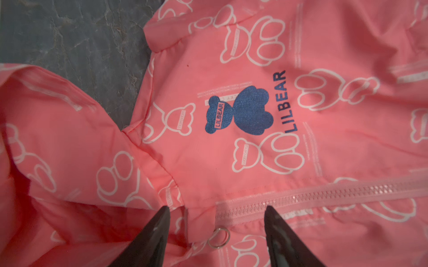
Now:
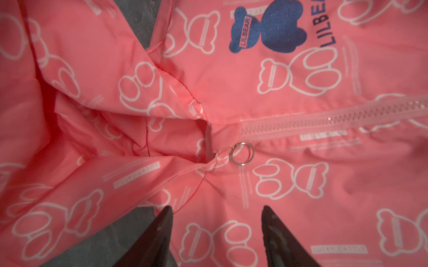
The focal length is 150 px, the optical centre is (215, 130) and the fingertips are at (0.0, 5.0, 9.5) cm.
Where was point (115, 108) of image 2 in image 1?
[92, 201]
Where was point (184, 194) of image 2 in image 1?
out of view
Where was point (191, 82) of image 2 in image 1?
[169, 164]
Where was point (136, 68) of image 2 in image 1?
[115, 158]
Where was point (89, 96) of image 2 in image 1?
[66, 190]
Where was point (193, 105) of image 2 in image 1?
[171, 190]
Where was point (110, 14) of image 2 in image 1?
[90, 109]
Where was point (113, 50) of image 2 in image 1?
[93, 141]
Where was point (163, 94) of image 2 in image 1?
[140, 187]
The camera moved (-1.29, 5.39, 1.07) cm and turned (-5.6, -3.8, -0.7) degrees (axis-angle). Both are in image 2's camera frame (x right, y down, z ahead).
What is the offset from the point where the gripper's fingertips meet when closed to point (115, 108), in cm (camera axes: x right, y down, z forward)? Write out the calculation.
In image 1: (92, 201)
Lens distortion: small, but non-square pixels can throw off triangulation
Depth by eye ~ 13.2 cm
Right of the camera = (x - centre x) * depth / focal length = (115 - 215) * 13.2 / 150 = -8.8 cm
Down from the camera = (y - centre y) * depth / focal length = (108 - 130) * 13.2 / 150 = -1.9 cm
From the fingertips = (right, down, depth) - fingertips = (-8.8, -1.9, 13.2) - (0.0, 5.0, 9.5) = (-8.8, -6.9, 3.7) cm
Between the fingers? no
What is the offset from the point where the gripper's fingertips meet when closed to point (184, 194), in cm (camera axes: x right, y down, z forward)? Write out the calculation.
In image 1: out of view, so can't triangulate
Depth by eye ~ 13.6 cm
Right of the camera ~ -2.8 cm
Down from the camera ~ 5.5 cm
From the fingertips = (right, down, depth) - fingertips = (-2.8, 5.5, 13.6) - (0.0, 5.0, 9.5) = (-2.8, 0.5, 4.1) cm
Between the fingers? no
